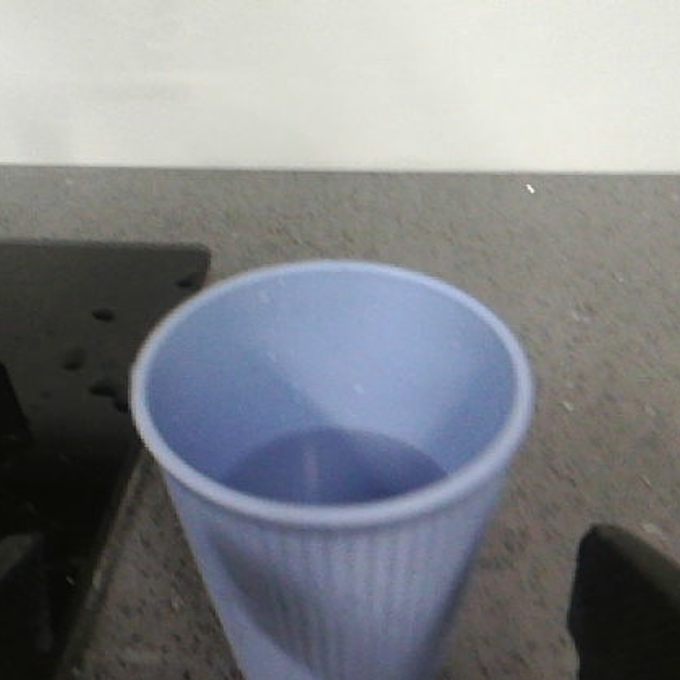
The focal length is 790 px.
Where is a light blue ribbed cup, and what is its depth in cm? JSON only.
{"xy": [332, 412], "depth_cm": 22.0}
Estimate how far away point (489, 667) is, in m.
0.229
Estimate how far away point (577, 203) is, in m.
0.447
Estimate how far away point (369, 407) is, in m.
0.218
